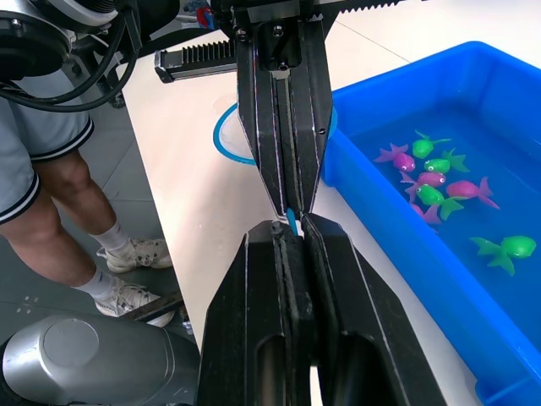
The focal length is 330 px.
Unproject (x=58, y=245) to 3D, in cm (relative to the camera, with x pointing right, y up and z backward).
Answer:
(-52.8, -11.5, -81.9)

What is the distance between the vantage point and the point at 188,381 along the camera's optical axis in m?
0.41

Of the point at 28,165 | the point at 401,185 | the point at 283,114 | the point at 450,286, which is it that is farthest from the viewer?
the point at 28,165

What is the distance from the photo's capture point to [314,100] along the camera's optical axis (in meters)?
0.11

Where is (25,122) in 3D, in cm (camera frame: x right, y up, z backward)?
(-50.7, 16.0, -68.1)

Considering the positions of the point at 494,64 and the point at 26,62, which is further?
the point at 494,64

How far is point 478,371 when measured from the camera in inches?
7.89

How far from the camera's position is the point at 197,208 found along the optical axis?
1.206 ft

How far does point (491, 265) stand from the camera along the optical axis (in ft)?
0.79

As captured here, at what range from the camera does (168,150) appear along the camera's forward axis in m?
0.45

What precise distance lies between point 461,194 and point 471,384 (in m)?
0.15

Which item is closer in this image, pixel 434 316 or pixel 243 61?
pixel 243 61

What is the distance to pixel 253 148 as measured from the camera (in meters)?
0.11

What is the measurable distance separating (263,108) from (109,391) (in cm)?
34.4

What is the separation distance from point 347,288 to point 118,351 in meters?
0.36

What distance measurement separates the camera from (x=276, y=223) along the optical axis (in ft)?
0.28

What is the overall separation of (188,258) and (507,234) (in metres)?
0.27

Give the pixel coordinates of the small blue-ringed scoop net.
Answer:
(230, 134)
